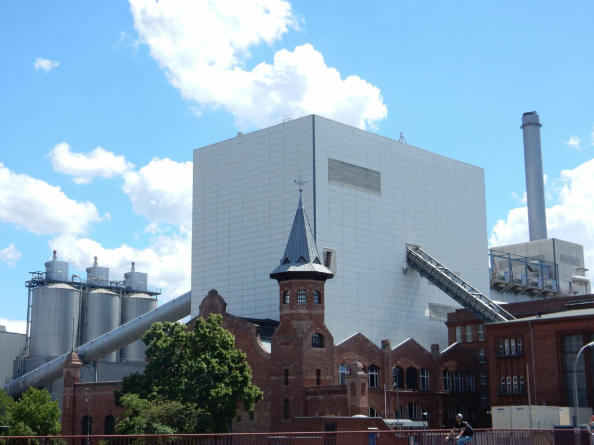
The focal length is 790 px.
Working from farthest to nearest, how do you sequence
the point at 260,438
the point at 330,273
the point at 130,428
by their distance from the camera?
the point at 330,273
the point at 130,428
the point at 260,438

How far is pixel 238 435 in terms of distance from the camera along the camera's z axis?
32.8 metres

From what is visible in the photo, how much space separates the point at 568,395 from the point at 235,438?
4322 centimetres

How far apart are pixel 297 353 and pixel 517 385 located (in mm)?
20620

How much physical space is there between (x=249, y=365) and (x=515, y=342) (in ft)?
80.4

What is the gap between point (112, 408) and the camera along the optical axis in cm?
7912

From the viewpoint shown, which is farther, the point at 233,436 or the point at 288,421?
the point at 288,421

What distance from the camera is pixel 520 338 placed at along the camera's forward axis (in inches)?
2832

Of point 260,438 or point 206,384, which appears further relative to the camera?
point 206,384

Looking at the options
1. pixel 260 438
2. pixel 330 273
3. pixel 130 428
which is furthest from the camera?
pixel 330 273

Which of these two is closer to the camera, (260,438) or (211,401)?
(260,438)

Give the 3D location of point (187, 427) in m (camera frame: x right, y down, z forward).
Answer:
(-8.26, 15.41, 59.06)

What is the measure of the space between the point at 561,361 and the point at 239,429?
1153 inches

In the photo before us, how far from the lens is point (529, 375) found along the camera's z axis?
7038 centimetres

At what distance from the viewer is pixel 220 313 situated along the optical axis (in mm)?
75188

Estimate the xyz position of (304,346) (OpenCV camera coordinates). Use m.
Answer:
(0.67, 10.68, 67.44)

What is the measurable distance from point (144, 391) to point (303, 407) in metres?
13.3

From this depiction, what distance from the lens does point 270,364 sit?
6975cm

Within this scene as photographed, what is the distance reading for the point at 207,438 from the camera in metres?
33.2

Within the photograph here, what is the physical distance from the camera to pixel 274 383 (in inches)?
2704

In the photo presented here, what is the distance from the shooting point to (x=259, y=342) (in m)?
71.5

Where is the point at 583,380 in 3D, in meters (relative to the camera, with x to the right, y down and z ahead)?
(24.62, 13.62, 67.44)

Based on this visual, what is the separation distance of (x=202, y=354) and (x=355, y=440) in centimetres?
2930
